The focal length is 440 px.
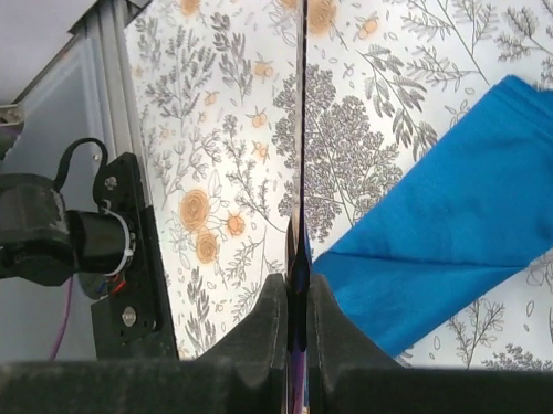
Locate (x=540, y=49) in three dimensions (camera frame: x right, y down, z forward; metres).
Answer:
(0.159, -0.096, 0.255)

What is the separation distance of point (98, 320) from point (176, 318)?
128mm

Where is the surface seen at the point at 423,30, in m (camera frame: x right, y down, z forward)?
(0.103, -0.124, 0.304)

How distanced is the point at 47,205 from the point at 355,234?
0.843ft

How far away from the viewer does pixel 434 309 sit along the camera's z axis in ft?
0.84

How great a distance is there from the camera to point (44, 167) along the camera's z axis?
61.0cm

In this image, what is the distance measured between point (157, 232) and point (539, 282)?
1.123 feet

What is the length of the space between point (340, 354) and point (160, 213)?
0.39 meters

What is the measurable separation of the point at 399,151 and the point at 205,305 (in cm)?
21.7

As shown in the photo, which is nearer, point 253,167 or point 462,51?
point 462,51

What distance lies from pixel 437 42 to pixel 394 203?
0.12 metres

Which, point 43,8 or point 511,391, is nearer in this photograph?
point 511,391

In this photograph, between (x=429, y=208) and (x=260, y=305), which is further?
(x=429, y=208)

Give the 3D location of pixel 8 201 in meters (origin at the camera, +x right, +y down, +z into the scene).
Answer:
(-0.212, -0.004, 0.357)

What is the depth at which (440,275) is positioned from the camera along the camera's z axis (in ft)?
0.83

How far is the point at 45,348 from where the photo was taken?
550mm

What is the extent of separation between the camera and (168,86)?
1.535 feet

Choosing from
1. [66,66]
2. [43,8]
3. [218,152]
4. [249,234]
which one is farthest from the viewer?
[66,66]

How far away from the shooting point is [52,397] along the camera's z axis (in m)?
0.03

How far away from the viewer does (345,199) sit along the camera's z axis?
0.32 m

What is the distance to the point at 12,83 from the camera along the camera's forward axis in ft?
2.17

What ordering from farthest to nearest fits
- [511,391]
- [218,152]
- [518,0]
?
[218,152], [518,0], [511,391]

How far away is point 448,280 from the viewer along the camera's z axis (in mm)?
252
